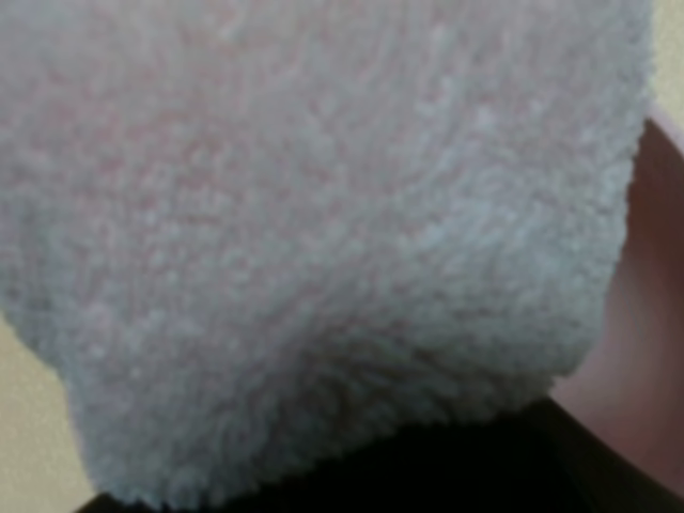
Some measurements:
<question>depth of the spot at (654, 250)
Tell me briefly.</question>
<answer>The estimated depth of the spot at (654, 250) from the camera is 163 mm.</answer>
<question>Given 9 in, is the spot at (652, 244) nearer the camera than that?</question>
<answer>yes</answer>
